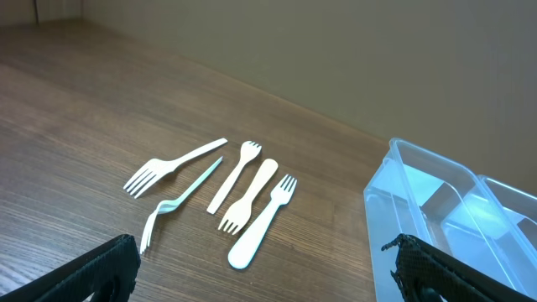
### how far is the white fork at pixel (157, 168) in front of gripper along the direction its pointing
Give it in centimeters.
Close to 20.2 centimeters.

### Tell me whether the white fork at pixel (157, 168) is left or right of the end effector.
Left, that's it.

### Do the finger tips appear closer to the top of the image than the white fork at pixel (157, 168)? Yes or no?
No.

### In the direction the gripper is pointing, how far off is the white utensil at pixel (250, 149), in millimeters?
Still 302 millimeters.

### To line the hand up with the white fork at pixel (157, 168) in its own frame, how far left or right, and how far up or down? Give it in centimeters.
The in-plane displacement from the gripper axis to the white fork at pixel (157, 168) amounts to 12.9 centimeters left and 8.3 centimeters down.

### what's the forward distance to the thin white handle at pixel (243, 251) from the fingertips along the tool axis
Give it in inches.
Close to 5.3 inches.

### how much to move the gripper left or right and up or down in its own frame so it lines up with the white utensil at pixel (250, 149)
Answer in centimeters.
The alignment correction needed for the white utensil at pixel (250, 149) in the gripper's own frame is 2.8 centimeters left and 10.7 centimeters down.

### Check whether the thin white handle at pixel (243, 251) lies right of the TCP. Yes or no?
No.

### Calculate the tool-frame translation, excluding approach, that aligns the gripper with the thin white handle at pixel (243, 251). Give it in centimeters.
The gripper should go 2.5 centimeters left and 14.2 centimeters down.

